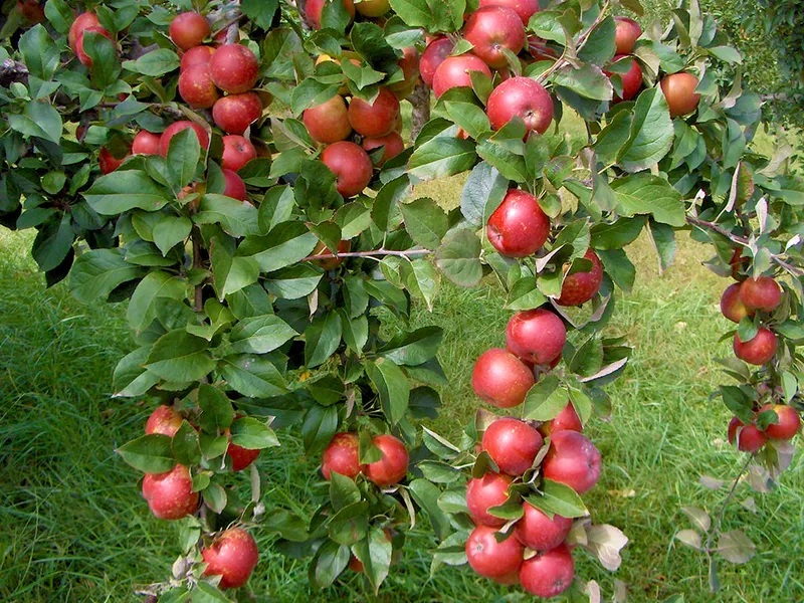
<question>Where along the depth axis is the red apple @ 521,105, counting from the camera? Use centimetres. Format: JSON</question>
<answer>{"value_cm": 116.1}</answer>
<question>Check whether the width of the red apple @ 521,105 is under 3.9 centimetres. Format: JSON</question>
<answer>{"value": false}</answer>
